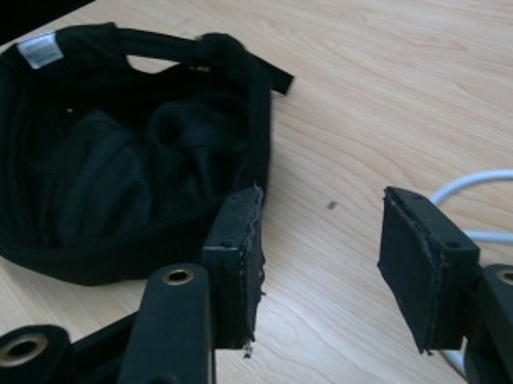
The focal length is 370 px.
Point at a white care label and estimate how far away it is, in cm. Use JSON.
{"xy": [41, 52], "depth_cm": 24.0}
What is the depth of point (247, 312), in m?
0.075
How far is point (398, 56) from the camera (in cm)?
31.3
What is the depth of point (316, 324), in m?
0.179
